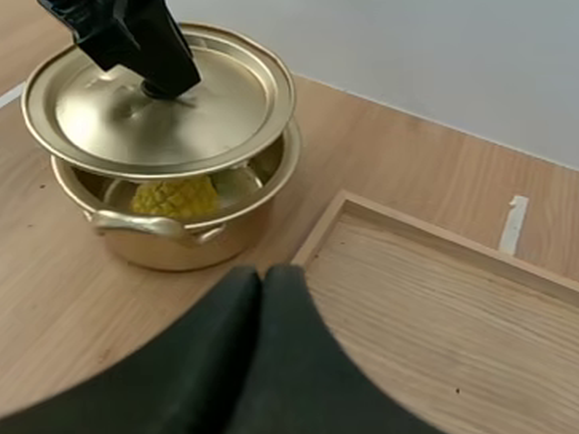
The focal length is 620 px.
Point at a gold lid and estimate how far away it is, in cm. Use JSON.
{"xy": [93, 115], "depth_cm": 37.8}
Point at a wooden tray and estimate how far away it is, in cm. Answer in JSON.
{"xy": [571, 386], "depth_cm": 37.6}
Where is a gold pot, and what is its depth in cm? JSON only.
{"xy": [160, 235], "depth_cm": 35.0}
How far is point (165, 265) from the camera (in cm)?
41.3
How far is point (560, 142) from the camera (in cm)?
54.3
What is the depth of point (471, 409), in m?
0.36
